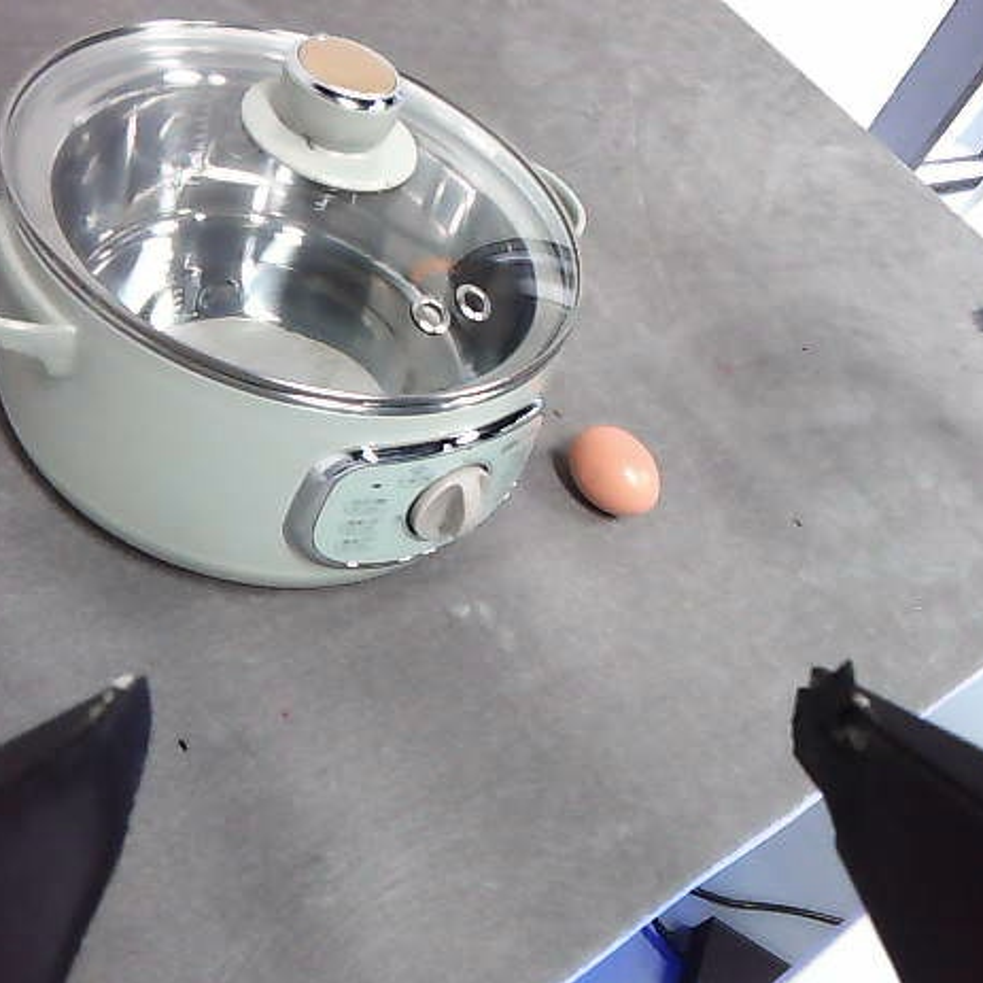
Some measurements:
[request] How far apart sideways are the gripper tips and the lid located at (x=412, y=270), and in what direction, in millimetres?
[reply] Left: 34 mm
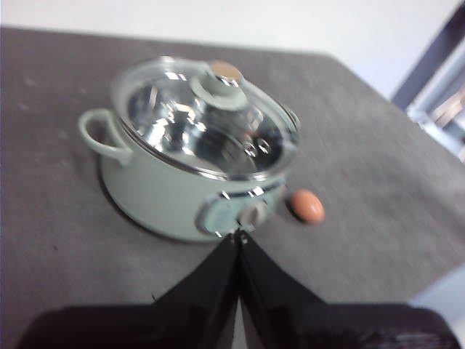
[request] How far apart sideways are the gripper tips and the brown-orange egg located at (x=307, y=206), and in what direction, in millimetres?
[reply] Right: 110 mm
